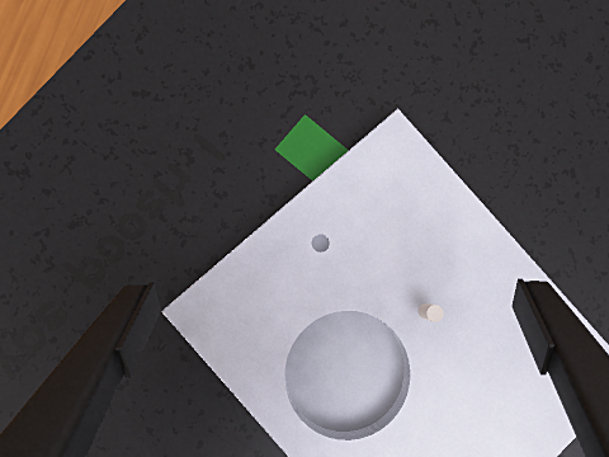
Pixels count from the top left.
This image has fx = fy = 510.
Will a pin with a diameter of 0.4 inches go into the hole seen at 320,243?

No

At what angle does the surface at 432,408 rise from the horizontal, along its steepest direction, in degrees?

0°

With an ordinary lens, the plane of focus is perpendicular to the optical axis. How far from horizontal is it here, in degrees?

6°

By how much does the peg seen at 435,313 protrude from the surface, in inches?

0.5 inches

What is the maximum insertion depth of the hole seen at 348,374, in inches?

0.4 inches

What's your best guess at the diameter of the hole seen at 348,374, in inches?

1.8 inches

